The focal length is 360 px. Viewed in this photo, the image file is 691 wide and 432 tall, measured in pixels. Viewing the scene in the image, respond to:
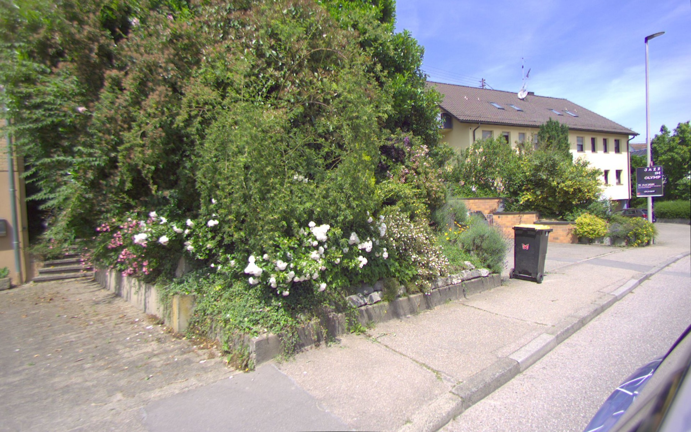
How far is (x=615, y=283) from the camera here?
682cm

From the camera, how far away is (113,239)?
4510mm

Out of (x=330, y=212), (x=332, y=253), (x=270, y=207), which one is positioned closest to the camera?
(x=270, y=207)

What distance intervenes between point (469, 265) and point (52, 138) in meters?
7.35

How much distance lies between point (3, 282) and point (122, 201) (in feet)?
17.9

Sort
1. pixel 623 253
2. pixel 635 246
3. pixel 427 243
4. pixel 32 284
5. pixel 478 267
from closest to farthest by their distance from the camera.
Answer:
pixel 427 243
pixel 478 267
pixel 32 284
pixel 623 253
pixel 635 246

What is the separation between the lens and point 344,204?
12.8 ft

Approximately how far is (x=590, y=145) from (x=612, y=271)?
92.2 feet

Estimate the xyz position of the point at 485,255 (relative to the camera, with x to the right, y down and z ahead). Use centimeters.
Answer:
(262, 75, 648)

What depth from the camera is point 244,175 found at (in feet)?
12.5

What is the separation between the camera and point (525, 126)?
27355 mm

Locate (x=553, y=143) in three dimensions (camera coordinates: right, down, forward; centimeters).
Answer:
(1070, -333, 1800)

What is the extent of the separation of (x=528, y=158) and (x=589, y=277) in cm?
1154

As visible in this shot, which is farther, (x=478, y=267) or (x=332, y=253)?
(x=478, y=267)

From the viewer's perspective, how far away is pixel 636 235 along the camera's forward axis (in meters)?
14.2

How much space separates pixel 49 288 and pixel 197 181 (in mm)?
6202

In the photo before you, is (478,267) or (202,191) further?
(478,267)

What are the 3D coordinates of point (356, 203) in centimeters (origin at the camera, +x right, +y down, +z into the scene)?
(18, -9, 413)

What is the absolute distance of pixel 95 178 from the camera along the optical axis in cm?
501

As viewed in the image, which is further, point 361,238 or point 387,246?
point 387,246

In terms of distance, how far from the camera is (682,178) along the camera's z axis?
31.7m

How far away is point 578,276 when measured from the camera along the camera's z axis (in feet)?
24.2

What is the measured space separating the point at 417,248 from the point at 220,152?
3012 mm
